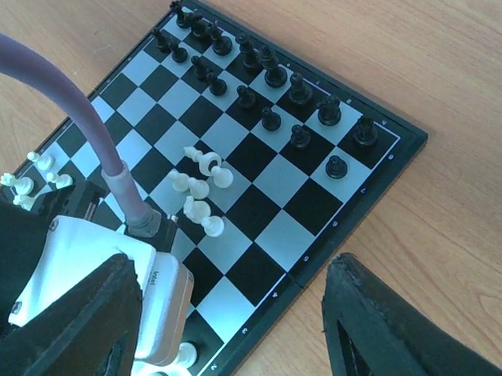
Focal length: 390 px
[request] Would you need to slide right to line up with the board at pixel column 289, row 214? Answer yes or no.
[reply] Yes
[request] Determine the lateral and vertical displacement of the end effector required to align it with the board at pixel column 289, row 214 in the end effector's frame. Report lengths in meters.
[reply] Right 0.042 m / down 0.105 m
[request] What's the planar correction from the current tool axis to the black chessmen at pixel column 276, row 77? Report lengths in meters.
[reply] Right 0.036 m / down 0.025 m
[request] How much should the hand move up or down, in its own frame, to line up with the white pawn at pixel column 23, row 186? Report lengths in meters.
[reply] Down 0.131 m
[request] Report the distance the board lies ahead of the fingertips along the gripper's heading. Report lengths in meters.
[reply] 0.164 m
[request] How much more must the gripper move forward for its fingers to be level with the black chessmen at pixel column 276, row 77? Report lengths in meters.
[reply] 0.246 m
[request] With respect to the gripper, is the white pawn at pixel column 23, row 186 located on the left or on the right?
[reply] Left
